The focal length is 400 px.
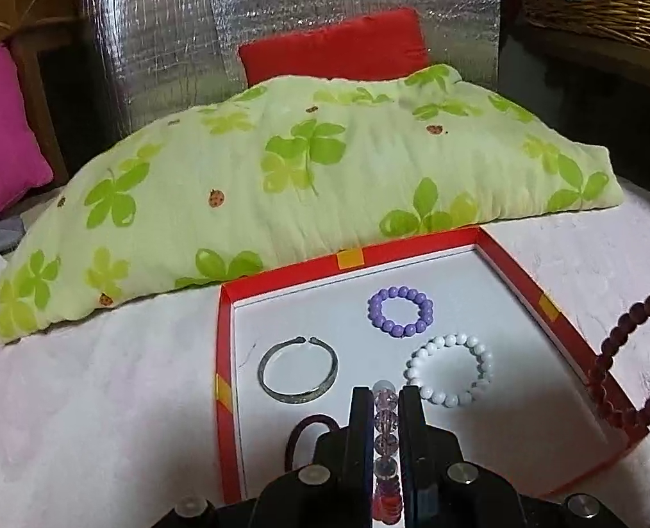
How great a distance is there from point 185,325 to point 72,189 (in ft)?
0.964

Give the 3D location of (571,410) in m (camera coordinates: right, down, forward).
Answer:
(0.174, 0.103, 0.226)

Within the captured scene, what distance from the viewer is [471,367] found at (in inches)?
10.79

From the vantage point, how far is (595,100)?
849 mm

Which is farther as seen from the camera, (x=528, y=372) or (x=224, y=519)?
(x=528, y=372)

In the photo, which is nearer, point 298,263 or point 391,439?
point 391,439

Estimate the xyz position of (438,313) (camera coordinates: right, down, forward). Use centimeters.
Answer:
(9.7, 4.2, 32.5)

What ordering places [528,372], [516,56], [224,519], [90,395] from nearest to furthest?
[224,519], [528,372], [90,395], [516,56]

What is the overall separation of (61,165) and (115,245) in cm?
55.2

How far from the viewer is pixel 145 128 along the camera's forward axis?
55.8cm

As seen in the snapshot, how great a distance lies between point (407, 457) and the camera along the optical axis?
0.268ft

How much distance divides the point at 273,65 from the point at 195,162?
498mm

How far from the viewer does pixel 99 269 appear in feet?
1.278

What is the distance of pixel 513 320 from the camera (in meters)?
0.304

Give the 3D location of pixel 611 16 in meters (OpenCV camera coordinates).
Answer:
(0.461, -0.444, 0.438)

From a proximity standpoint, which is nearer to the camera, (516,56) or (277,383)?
(277,383)

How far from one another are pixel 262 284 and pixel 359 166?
6.33 inches

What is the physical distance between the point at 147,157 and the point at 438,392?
41.7cm

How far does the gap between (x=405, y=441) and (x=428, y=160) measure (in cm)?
37.0

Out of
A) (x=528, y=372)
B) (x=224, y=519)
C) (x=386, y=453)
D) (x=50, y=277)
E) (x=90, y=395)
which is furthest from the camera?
(x=50, y=277)

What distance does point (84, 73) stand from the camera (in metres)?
0.777

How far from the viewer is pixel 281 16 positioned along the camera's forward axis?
0.780 metres

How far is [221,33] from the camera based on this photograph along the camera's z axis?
0.792m
